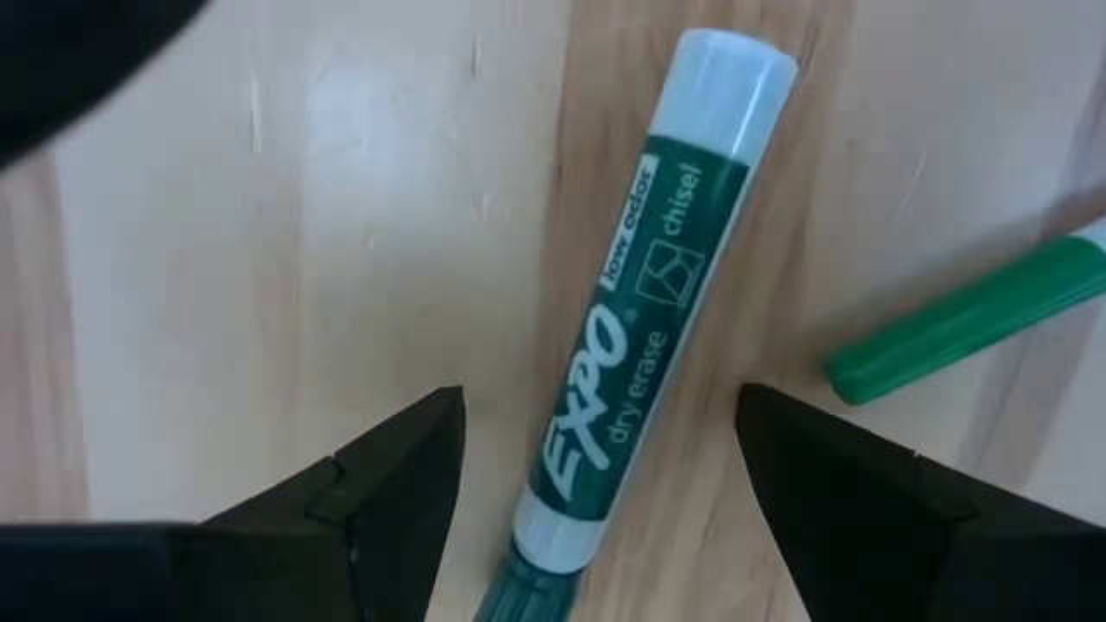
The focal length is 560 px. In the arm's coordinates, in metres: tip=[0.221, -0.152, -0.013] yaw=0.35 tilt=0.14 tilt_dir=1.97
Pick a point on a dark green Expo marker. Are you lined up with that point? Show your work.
Dark green Expo marker: at (631, 329)
Where the gripper would land: (608, 414)
Error right in the image ≈ 0.003 m
Error up in the image ≈ 0.021 m
Image right, in the arm's axes = (cos(yaw), sin(yaw)) = (cos(0.35), sin(0.35)) = (0.939, 0.343)
Image up, in the arm's axes = (-sin(yaw), cos(yaw)) = (-0.343, 0.939)
Move = error right × image right + error up × image up = 0.003 × (0.939, 0.343) + 0.021 × (-0.343, 0.939) = (-0.004, 0.021) m
New position = tip + move = (0.221, -0.152) + (-0.004, 0.021) = (0.217, -0.131) m
Length of the move = √((-0.004)² + 0.021²) = 0.021 m
Lined up (within 0.02 m)? 0.021 ≥ 0.02, so no
